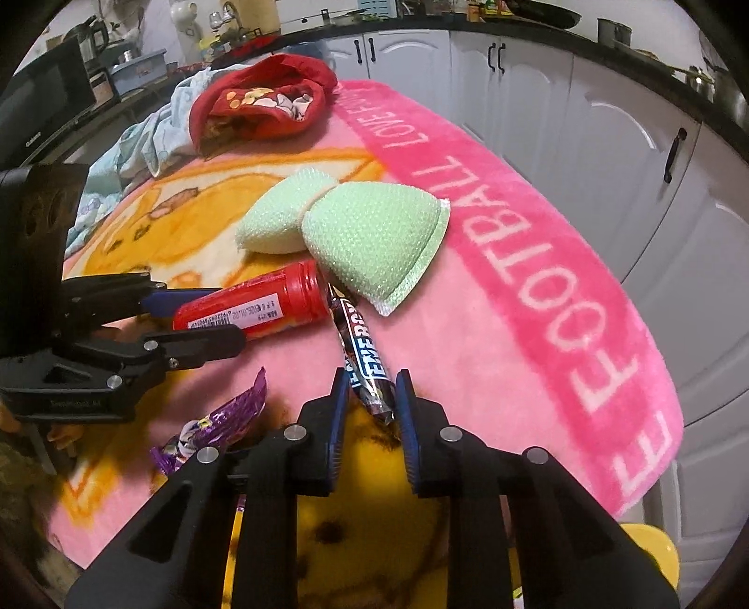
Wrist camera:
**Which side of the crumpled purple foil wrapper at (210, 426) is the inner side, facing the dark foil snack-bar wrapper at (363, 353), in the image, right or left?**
Right.

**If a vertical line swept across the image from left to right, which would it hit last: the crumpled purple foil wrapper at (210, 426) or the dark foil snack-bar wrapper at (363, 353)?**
The dark foil snack-bar wrapper.

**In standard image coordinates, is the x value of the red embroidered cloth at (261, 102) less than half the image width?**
Yes.

